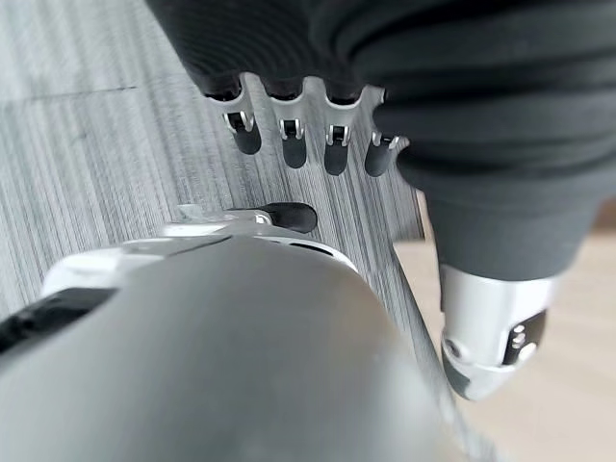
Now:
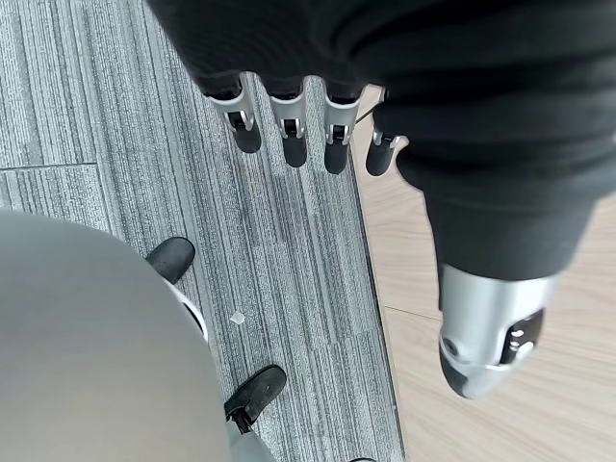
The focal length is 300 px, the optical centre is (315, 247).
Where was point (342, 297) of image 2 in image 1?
[379, 228]
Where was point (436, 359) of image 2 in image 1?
hidden
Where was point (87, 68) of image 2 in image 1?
[125, 1]
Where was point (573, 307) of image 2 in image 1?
out of view
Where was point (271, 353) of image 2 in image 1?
hidden
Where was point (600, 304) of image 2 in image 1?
out of view
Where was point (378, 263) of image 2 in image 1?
hidden
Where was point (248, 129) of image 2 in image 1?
on the gripper
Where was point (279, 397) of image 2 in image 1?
hidden
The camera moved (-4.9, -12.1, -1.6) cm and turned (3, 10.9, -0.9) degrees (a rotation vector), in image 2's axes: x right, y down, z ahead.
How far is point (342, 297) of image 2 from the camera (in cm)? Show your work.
Match in image 1: (379, 228)
Lens distortion: small
Corrected for the turn = (379, 228) rotated by (-3, -10.9, 0.9) degrees = (321, 245)
Disparity in y = 245 - 297 = -52 px
Pixels from centre = 245 - 247 = -2 px
Depth = (focal length * move down - pixels from centre * move ahead) / disparity = (300 * (-12.1) - (-2) * (-1.6)) / (-52) = (-3630 - 3.2) / (-52) = -3633.2 / (-52) = 69.9 cm
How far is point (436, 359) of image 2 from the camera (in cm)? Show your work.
Match in image 1: hidden, so can't triangulate
Depth: about 59.1 cm
